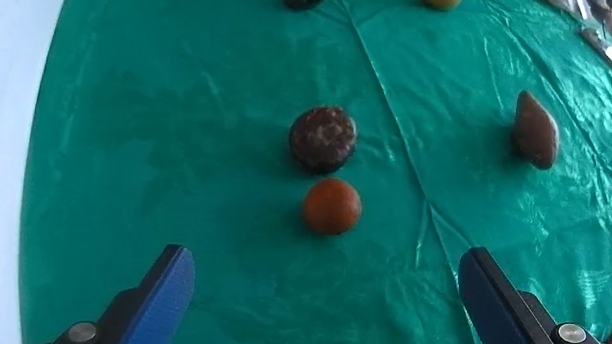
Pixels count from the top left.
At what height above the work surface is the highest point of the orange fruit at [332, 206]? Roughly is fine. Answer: 1 in
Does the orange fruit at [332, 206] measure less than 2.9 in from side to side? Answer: yes
